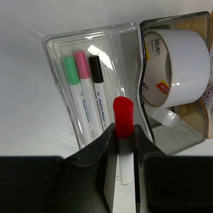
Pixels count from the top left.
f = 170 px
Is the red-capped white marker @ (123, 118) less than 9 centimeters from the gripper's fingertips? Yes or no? Yes
